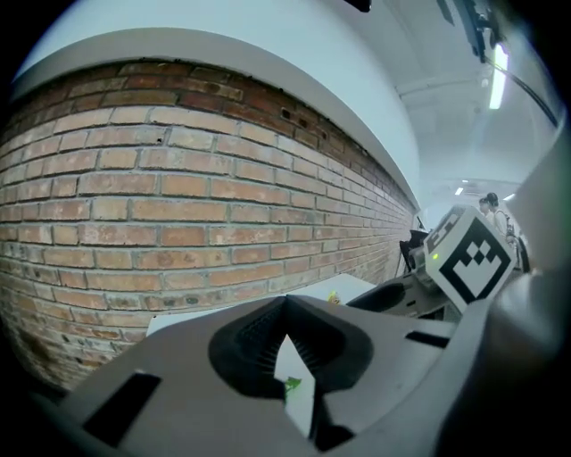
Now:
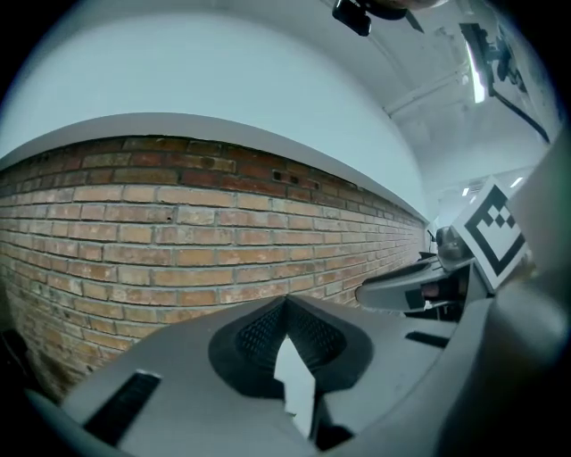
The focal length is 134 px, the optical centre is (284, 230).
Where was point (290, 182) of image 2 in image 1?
[298, 124]
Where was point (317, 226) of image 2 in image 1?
[321, 176]
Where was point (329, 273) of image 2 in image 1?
[328, 228]
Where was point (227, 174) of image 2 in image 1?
[232, 101]
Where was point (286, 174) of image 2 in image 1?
[296, 115]
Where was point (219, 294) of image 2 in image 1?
[208, 232]
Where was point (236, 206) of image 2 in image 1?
[239, 135]
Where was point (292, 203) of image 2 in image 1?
[298, 146]
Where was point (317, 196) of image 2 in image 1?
[324, 146]
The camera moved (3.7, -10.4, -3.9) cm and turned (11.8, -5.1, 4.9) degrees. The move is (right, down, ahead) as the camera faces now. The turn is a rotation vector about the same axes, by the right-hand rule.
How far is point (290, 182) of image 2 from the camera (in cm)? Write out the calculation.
In image 1: (298, 124)
Lens distortion: too large to triangulate
Estimated depth ≈ 51.4 cm
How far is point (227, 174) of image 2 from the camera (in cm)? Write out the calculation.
In image 1: (232, 101)
Lens distortion: too large to triangulate
Estimated depth ≈ 40.1 cm
